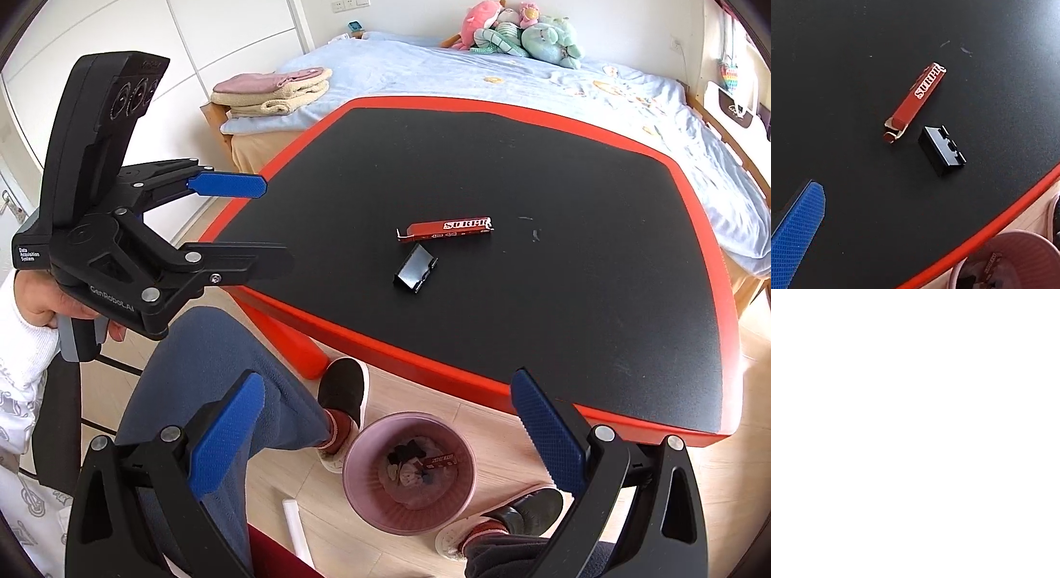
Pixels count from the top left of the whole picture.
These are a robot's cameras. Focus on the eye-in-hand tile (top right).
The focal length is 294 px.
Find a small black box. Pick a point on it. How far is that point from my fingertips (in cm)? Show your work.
Where the fingertips would meet: pixel (941, 179), depth ≈ 13.1 cm
Small black box: pixel (941, 152), depth ≈ 23.0 cm
Forward = object depth - fingertip depth = 23.0 - 13.1 = 9.9 cm
Right of the fingertips ≈ 0.0 cm
Down from the fingertips ≈ 0.4 cm
Distance = sqrt(forward^2 + right^2 + down^2) = sqrt(9.9^2 + 0.0^2 + 0.4^2) = 9.9 cm
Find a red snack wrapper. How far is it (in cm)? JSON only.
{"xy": [914, 100], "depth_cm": 26.1}
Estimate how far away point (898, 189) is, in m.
0.225
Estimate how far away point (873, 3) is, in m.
0.368
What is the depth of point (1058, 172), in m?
0.245
